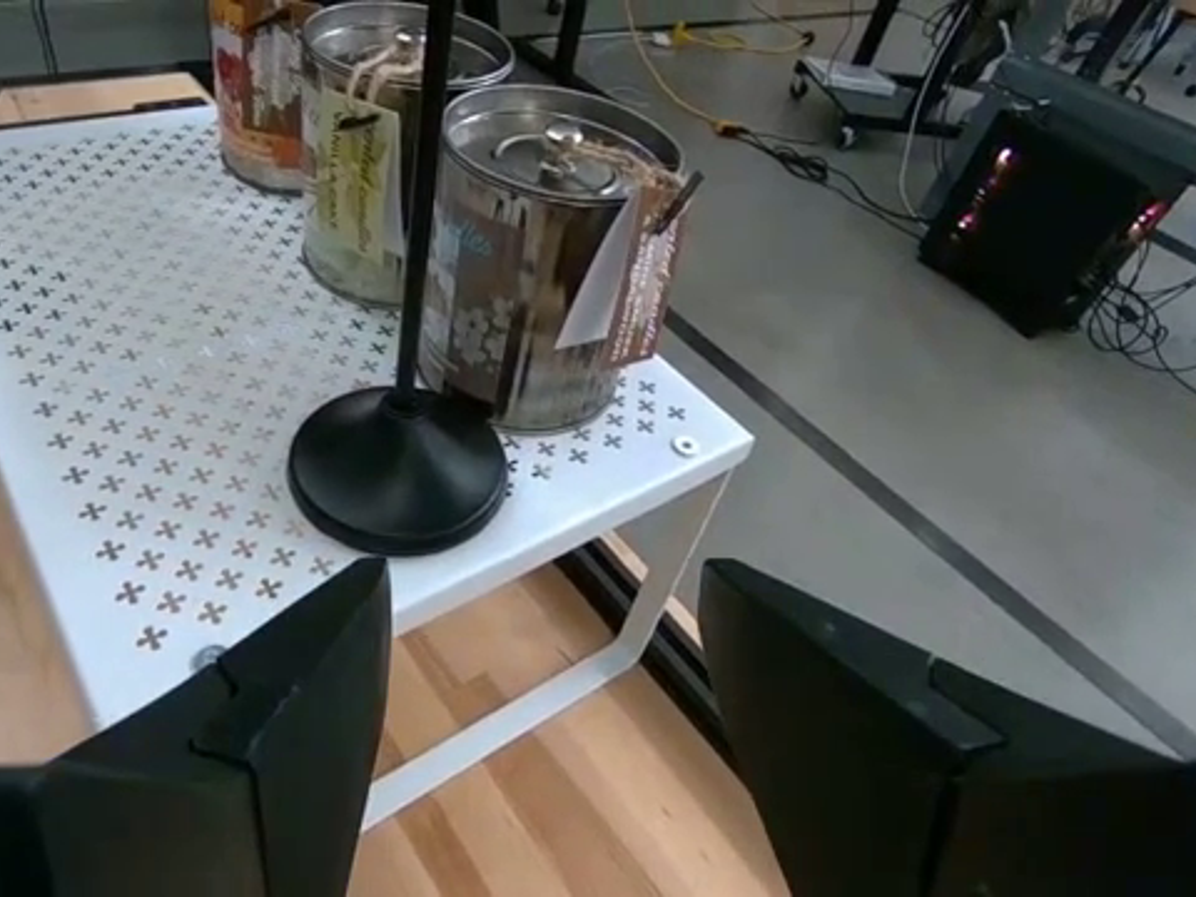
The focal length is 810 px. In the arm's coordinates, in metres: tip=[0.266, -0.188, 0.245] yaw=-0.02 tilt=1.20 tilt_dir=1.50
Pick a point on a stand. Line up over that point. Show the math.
Stand: at (399, 462)
Going straight down, the gripper lands at: (476, 876)
Offset right in the image ≈ -0.026 m
Offset up in the image ≈ 0.103 m
Image right, in the arm's axes = (cos(yaw), sin(yaw)) = (cos(-0.02), sin(-0.02)) = (1.000, -0.020)
Image up, in the arm's axes = (-sin(yaw), cos(yaw)) = (0.020, 1.000)
Move = offset right × image right + offset up × image up = -0.026 × (1.000, -0.020) + 0.103 × (0.020, 1.000) = (-0.024, 0.104) m
Target = tip + move = (0.266, -0.188) + (-0.024, 0.104) = (0.242, -0.084) m
Distance to move = √((-0.024)² + 0.104²) = 0.107 m
Lined up already (within 0.02 m)? 0.107 ≥ 0.02, so no
